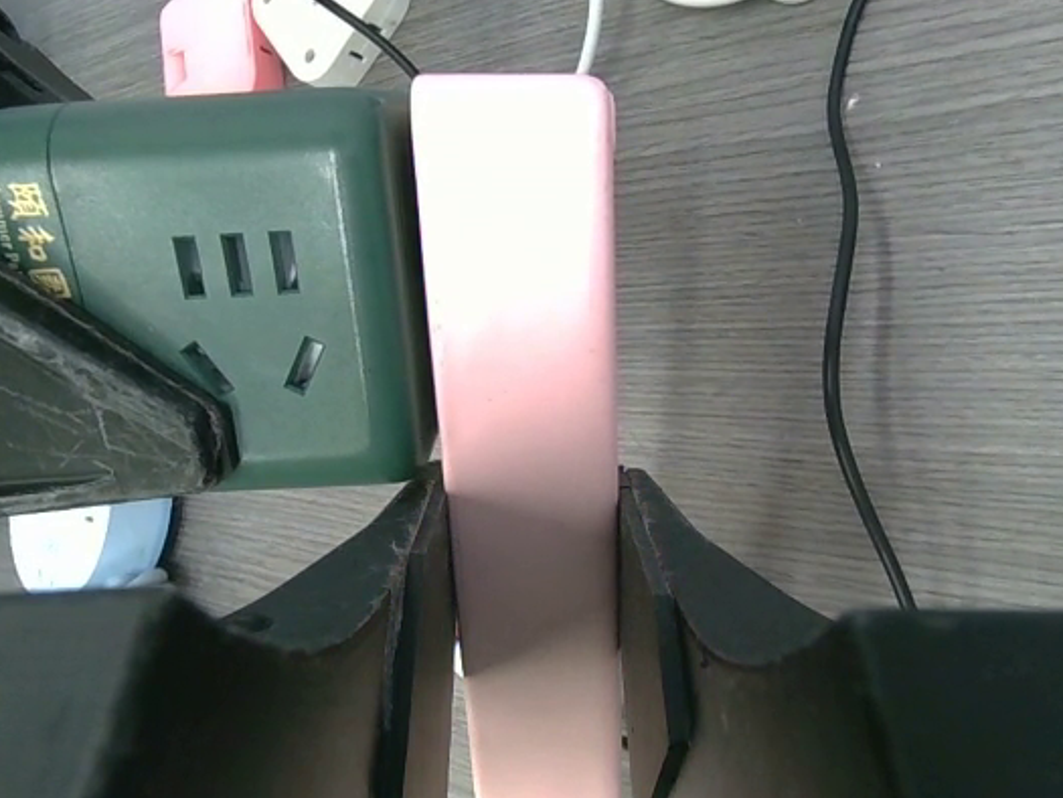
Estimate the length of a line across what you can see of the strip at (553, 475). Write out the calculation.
Real size ~ 2.7 cm
Edges: (444, 477), (618, 475)
Size in the image = sqrt((618 - 444)**2 + (477 - 475)**2) = 174 px
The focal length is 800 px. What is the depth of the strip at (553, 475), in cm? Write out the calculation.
Depth = focal length * real size / size in the image = 800 * 2.7 / 174 = 12.4 cm
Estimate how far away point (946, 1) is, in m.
0.196
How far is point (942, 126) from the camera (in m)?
0.195
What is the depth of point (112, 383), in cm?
10.3
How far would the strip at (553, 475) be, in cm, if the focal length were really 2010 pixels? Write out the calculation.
Depth = focal length * real size / size in the image = 2010 * 2.7 / 174 = 31.2 cm
